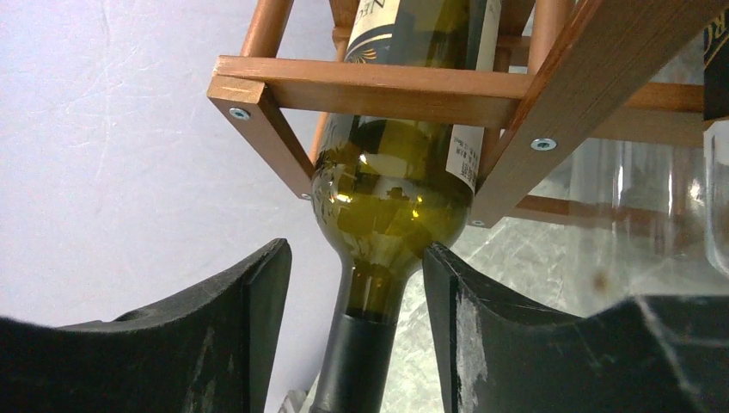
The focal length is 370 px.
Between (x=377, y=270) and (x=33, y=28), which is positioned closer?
(x=377, y=270)

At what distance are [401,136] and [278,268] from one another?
0.069m

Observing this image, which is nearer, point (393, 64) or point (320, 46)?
point (393, 64)

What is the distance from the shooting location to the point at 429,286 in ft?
0.447

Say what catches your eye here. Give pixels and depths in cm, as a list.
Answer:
- green wine bottle (390, 198): 14.8 cm
- wine rack (370, 89): 12.1 cm

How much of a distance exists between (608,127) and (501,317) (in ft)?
0.226

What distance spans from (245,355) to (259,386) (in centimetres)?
1.8

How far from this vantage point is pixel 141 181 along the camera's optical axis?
12.38 inches

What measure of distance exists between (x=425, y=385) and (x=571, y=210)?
200 millimetres

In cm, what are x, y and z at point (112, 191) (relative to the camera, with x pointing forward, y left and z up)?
(30.7, 21.5, 1.1)

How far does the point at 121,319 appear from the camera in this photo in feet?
0.248

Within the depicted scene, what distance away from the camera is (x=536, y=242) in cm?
27.2

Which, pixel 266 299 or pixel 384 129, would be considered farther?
pixel 384 129

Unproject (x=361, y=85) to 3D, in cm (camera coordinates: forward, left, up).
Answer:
(12.1, 0.3, 3.9)

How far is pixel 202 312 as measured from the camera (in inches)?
3.06

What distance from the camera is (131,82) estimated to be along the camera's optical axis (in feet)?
0.953

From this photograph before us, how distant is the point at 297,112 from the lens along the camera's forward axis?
13.91 inches

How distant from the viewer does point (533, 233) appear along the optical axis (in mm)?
276
